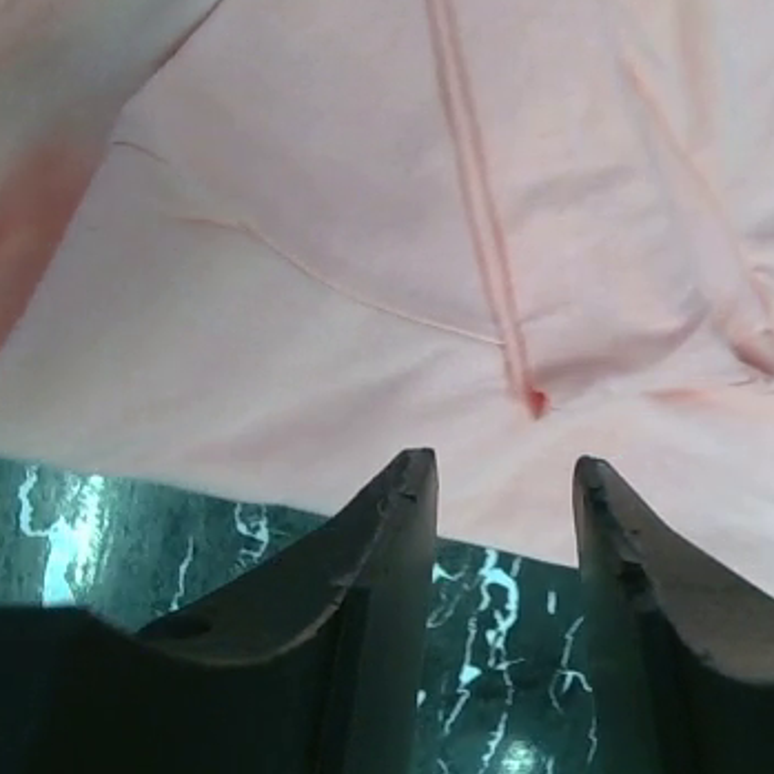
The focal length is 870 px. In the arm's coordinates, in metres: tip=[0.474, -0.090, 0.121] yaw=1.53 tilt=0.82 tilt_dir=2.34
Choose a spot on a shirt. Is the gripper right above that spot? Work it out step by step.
Shirt: at (471, 154)
Where the gripper would land: (295, 346)
Gap right in the picture: about 0.051 m
Gap up in the picture: about 0.046 m
Picture right, in the arm's axes = (cos(yaw), sin(yaw)) = (cos(1.53), sin(1.53)) = (0.041, 0.999)
Picture up, in the arm's axes = (-sin(yaw), cos(yaw)) = (-0.999, 0.041)
Move = gap right * picture right + gap up * picture up = 0.051 * (0.041, 0.999) + 0.046 * (-0.999, 0.041) = (-0.044, 0.053) m
Goal = tip + move = (0.474, -0.090) + (-0.044, 0.053) = (0.430, -0.037) m
Length of the move = sqrt((-0.044)^2 + 0.053^2) = 0.069 m
Lined up (within 0.02 m)? 0.069 >= 0.02, so no
